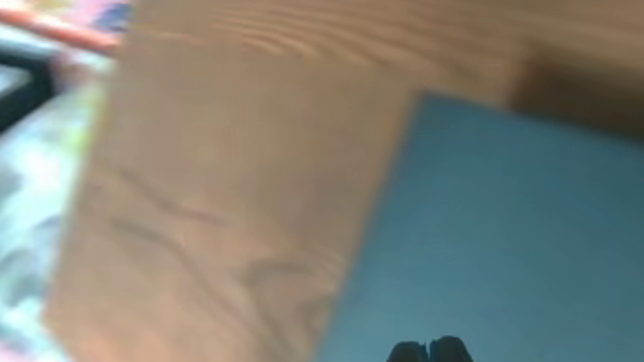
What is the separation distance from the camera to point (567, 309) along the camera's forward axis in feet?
0.872

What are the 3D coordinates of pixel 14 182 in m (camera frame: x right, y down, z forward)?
(-0.538, 0.002, 1.186)

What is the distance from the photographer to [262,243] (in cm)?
60.0

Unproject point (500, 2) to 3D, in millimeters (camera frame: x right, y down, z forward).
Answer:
(129, -129, 427)

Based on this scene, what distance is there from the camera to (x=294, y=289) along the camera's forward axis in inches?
21.77

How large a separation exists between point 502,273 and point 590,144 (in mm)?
76

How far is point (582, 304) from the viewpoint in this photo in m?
0.261

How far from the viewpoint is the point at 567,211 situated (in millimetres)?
273

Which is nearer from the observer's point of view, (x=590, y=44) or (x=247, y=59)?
(x=590, y=44)

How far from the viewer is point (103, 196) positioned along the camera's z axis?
0.914m

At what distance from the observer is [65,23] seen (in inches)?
45.82

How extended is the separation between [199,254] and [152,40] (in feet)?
1.155

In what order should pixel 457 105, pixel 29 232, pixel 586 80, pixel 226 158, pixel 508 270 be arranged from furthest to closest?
pixel 29 232 > pixel 226 158 > pixel 586 80 > pixel 457 105 > pixel 508 270

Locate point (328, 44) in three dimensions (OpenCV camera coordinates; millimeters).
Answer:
(8, -127, 574)

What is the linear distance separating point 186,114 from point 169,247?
0.516 ft

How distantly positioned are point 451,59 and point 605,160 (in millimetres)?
210

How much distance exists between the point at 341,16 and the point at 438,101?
0.806 feet

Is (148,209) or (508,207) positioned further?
(148,209)

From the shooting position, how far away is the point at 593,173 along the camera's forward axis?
10.46 inches

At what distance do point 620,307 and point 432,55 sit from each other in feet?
0.895

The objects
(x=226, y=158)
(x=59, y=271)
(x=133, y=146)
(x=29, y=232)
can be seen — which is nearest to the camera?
(x=226, y=158)

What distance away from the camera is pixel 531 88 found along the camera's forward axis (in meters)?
0.395
